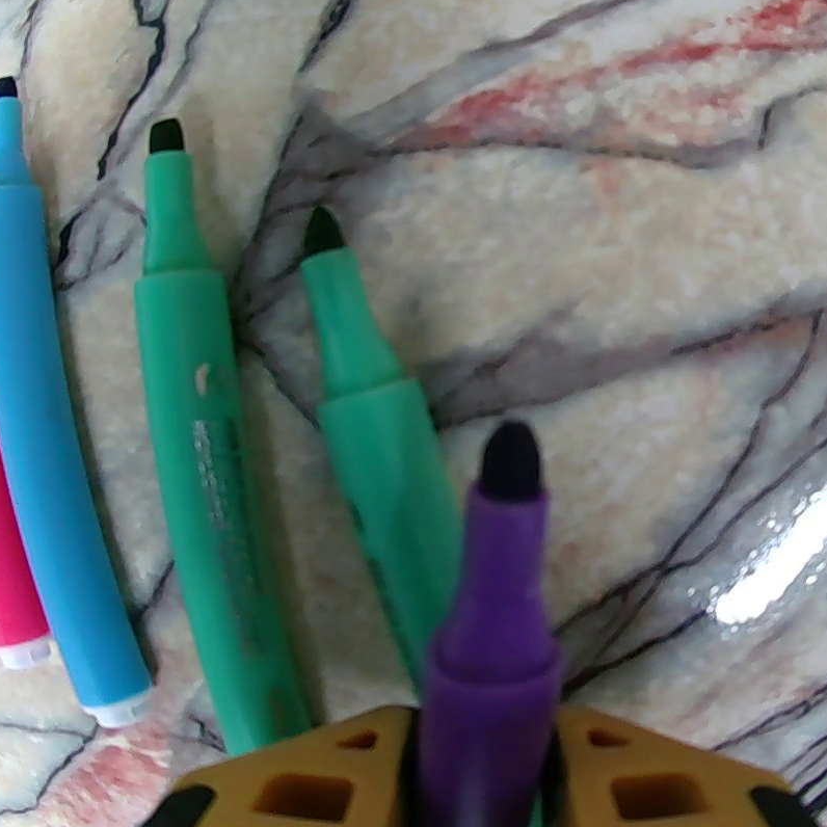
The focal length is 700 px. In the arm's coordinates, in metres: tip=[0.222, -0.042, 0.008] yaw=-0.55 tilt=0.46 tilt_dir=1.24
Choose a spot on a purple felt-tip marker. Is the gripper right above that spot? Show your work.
Purple felt-tip marker: pixel (494, 659)
Spot straight below the gripper: (501, 681)
Error right in the picture ≈ 0.002 m
Error up in the picture ≈ 0.019 m
Picture right, in the arm's axes = (cos(yaw), sin(yaw)) = (cos(-0.55), sin(-0.55)) = (0.853, -0.523)
Picture up, in the arm's axes = (-sin(yaw), cos(yaw)) = (0.523, 0.853)
Move = error right · picture right + error up · picture up = 0.002 · (0.853, -0.523) + 0.019 · (0.523, 0.853) = (0.012, 0.015) m
Target = tip + move = (0.222, -0.042) + (0.012, 0.015) = (0.234, -0.027) m
Distance to move = √(0.012² + 0.015²) = 0.019 m
Lined up (within 0.02 m)? 0.019 < 0.02, so yes
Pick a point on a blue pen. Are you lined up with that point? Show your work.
Blue pen: pixel (18, 319)
Spot straight below the gripper: (501, 681)
Error right in the picture ≈ -0.081 m
Error up in the picture ≈ 0.051 m
Picture right, in the arm's axes = (cos(yaw), sin(yaw)) = (cos(-0.55), sin(-0.55)) = (0.853, -0.523)
Picture up, in the arm's axes = (-sin(yaw), cos(yaw)) = (0.523, 0.853)
Move = error right · picture right + error up · picture up = -0.081 · (0.853, -0.523) + 0.051 · (0.523, 0.853) = (-0.042, 0.086) m
Target = tip + move = (0.222, -0.042) + (-0.042, 0.086) = (0.180, 0.044) m
Distance to move = √((-0.042)² + 0.086²) = 0.096 m
Lined up (within 0.02 m)? 0.096 ≥ 0.02, so no
